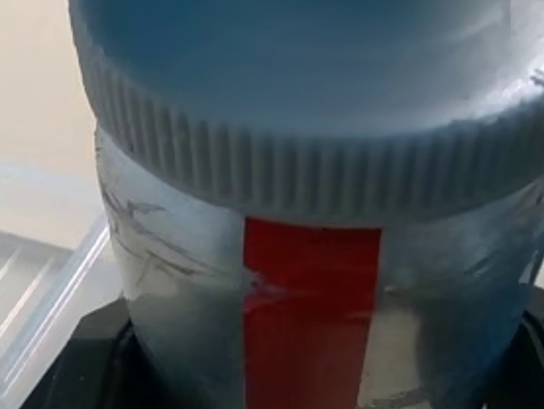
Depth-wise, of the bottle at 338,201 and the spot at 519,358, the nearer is the bottle at 338,201.
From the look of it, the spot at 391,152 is 6.0 cm from the camera.
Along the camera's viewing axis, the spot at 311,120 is 6.1 cm out.
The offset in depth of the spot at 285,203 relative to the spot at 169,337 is -2.4 cm.
